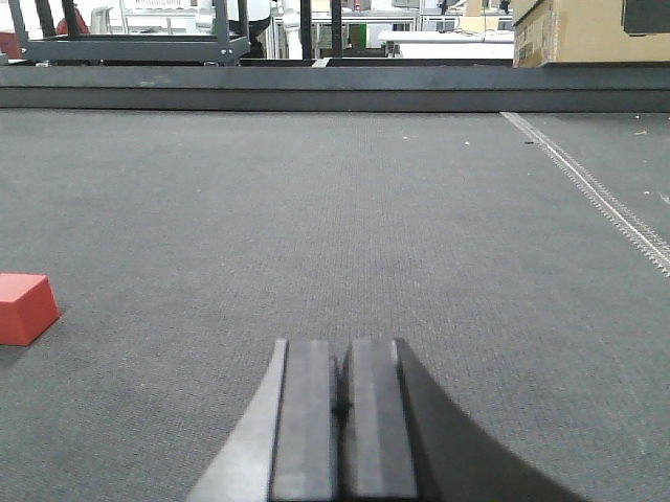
remaining fingertip advance to the red magnetic block at x=28, y=311: 202 millimeters
the red magnetic block at x=28, y=311 left or right of hand: left
